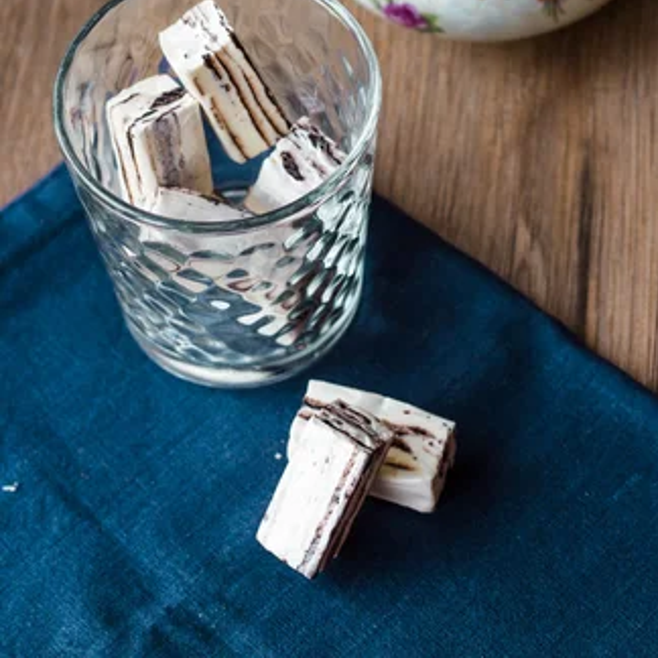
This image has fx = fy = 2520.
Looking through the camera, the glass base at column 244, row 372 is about 72.8 cm away.
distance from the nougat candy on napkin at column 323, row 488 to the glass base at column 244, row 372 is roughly 5.9 cm
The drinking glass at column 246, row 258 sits 69.0 cm from the camera.
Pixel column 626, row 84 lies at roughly 79.3 cm from the camera.
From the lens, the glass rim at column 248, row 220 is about 66.4 cm away.
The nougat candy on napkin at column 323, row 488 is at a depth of 68.0 cm.
